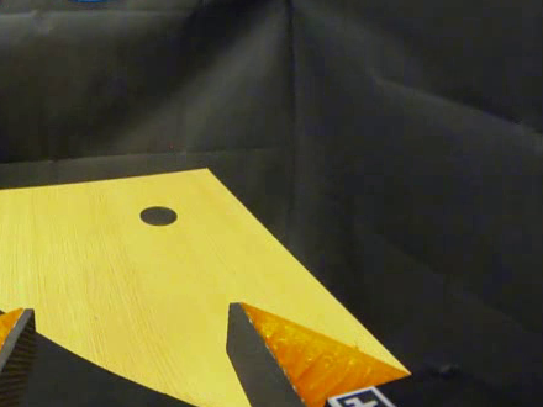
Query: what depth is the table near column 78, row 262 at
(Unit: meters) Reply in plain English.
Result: Looking through the camera, the table near column 78, row 262 is about 0.411 m away.
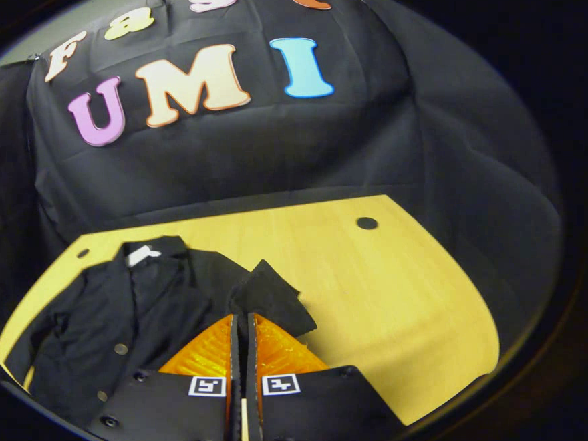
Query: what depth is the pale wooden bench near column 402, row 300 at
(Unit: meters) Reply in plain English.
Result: Looking through the camera, the pale wooden bench near column 402, row 300 is about 0.300 m away.
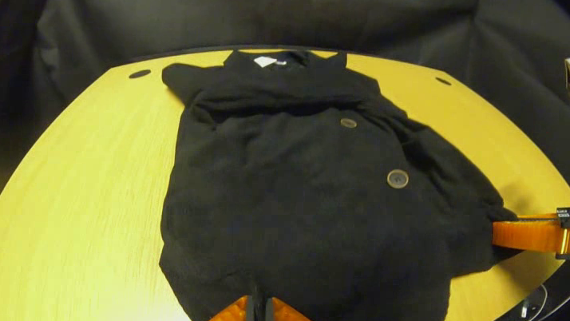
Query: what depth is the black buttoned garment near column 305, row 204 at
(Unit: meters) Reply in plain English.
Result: Looking through the camera, the black buttoned garment near column 305, row 204 is about 0.192 m away.
